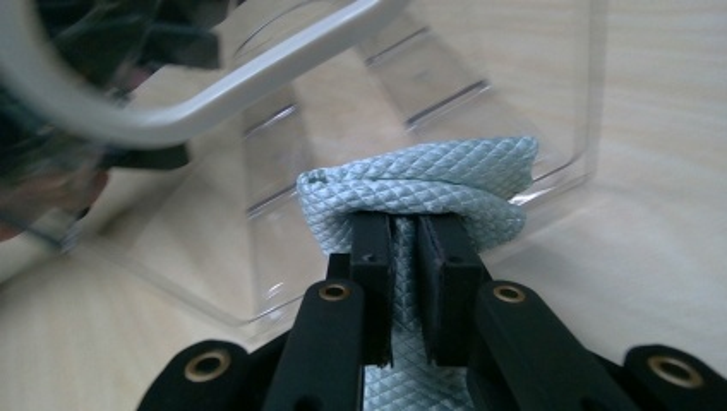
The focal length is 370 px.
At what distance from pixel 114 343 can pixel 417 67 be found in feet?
0.761

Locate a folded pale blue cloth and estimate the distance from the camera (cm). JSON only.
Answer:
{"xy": [419, 184], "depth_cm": 9.0}

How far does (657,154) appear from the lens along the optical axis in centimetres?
13.7

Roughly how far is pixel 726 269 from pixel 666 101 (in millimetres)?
75

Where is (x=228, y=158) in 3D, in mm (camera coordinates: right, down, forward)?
(-93, -33, 259)

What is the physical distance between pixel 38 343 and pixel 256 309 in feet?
0.508

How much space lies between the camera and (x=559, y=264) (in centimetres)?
12.7

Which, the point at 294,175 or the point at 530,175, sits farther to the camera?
the point at 294,175

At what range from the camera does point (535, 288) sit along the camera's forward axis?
0.412 ft

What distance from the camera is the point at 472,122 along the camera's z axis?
186mm

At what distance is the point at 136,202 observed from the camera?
0.273 metres

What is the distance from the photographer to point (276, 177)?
0.223 meters

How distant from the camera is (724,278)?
107 millimetres

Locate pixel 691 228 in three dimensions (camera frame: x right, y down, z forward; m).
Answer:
(0.105, 0.007, 0.118)

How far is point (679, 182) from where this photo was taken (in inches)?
5.04

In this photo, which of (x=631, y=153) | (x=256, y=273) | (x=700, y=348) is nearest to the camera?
(x=700, y=348)

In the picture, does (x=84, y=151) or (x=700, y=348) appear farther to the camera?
(x=84, y=151)
